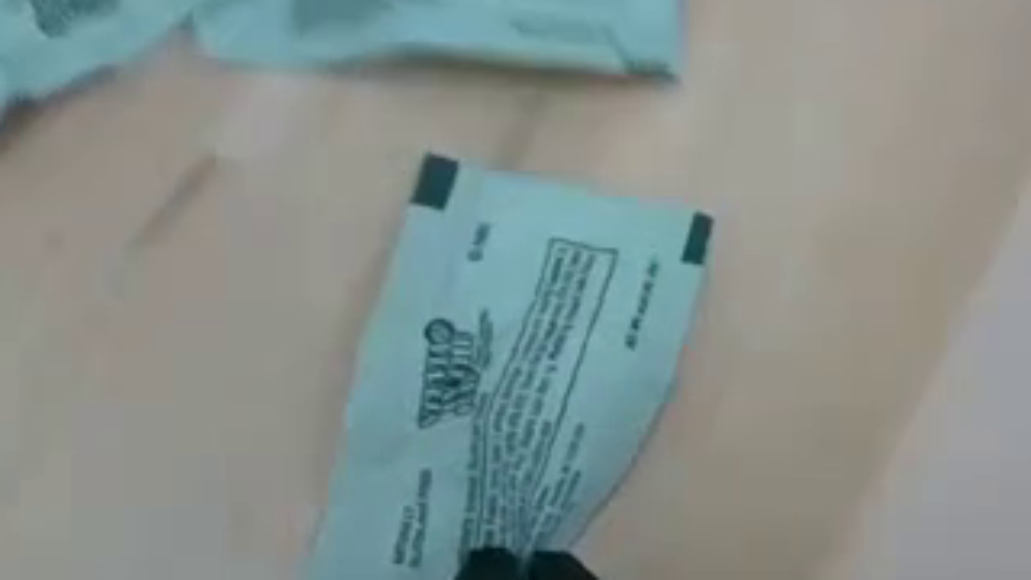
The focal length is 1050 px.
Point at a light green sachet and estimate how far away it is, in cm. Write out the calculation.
Pixel: (536, 307)
Edges: (352, 393), (634, 460)
Apparent span = √((634 - 352)² + (460 - 393)²) = 290 px
Actual span ≈ 3.3 cm
Distance from the camera = focal length · actual span / apparent span = 1050 · 3.3 / 290 = 11.9 cm
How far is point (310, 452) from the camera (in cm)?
11.8
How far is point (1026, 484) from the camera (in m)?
0.116
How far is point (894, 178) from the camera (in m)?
0.124
